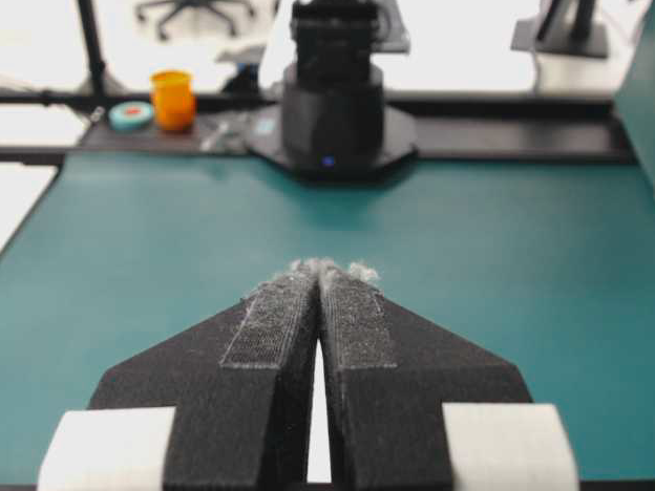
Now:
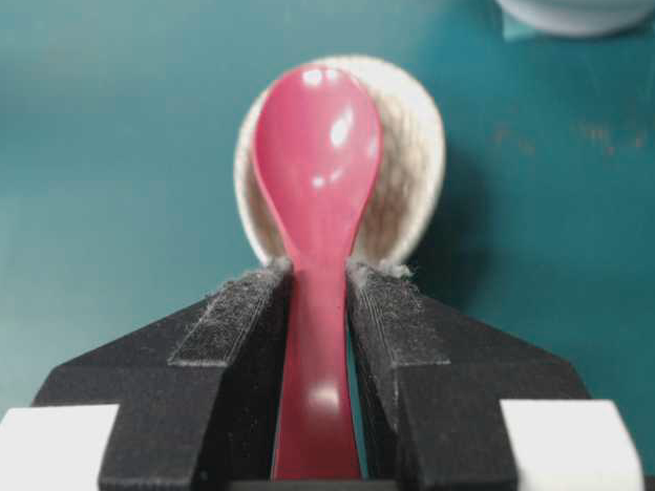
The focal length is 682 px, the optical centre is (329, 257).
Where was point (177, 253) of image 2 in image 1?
out of view
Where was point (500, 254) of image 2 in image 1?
out of view
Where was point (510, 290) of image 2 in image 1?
out of view
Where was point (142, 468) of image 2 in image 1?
on the gripper
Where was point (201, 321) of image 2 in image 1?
on the gripper
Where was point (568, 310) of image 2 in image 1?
out of view
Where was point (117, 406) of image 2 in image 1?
on the gripper
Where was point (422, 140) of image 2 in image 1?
out of view
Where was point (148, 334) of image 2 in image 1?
on the gripper
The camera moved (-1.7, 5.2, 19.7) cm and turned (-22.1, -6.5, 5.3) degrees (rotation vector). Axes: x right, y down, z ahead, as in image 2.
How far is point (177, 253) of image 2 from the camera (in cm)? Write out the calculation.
Same point in image 1: out of view, so can't triangulate
Estimated depth ≈ 22.9 cm
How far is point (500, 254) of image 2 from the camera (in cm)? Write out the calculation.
Same point in image 1: out of view, so can't triangulate
Estimated depth ≈ 21.0 cm
